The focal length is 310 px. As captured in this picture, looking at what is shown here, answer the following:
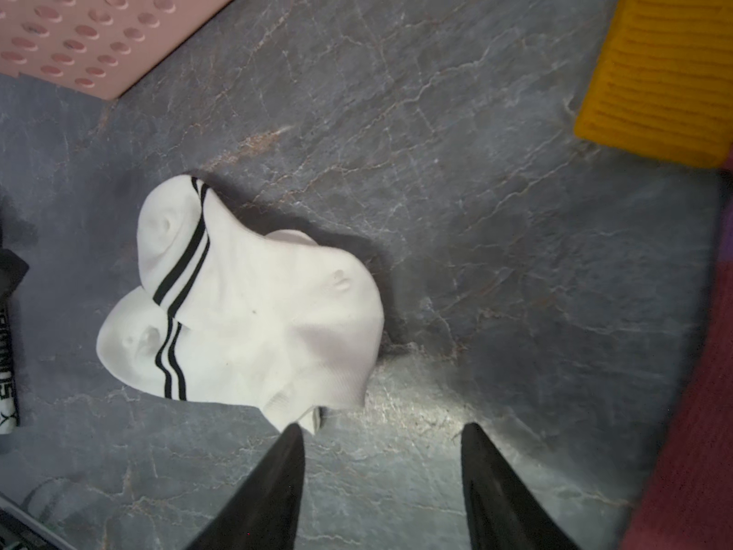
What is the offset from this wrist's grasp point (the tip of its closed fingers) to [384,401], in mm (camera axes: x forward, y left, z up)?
(48, -4, -6)

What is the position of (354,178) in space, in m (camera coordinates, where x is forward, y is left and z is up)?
(0.146, 0.005, 0.043)

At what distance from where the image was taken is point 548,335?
0.368 ft

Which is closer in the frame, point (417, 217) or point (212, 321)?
point (417, 217)

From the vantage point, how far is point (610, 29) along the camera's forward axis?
0.318 feet

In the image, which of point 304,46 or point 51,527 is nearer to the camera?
point 304,46

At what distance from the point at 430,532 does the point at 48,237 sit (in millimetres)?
379

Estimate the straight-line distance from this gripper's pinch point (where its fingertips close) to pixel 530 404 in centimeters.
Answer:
6.1

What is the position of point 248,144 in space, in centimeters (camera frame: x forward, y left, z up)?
(17.7, 6.7, 6.9)

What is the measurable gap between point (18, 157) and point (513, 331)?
1.527 feet

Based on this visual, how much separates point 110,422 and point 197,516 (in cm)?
11.0

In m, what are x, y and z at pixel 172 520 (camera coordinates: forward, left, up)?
(0.223, 0.134, -0.158)

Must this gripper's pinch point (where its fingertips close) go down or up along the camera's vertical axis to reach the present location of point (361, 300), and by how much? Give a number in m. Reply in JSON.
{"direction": "up", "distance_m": 0.038}

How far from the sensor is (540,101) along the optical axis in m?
0.110

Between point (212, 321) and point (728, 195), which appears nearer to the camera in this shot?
point (728, 195)

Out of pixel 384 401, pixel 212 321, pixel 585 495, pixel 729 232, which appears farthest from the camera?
pixel 212 321

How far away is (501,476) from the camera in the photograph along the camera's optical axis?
7.2 cm

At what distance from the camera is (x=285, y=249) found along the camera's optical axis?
145 mm

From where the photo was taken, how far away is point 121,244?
239 millimetres

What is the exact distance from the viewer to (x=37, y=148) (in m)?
0.297

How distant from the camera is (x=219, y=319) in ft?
0.555

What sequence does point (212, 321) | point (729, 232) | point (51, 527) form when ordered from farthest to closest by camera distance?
point (51, 527) > point (212, 321) > point (729, 232)

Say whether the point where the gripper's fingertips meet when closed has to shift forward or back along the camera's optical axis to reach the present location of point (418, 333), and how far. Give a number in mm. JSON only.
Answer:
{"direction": "forward", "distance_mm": 39}

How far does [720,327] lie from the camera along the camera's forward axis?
89 mm

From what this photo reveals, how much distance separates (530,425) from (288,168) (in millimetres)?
156

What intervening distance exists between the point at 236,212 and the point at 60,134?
8.87 inches

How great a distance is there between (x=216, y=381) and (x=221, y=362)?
0.039 feet
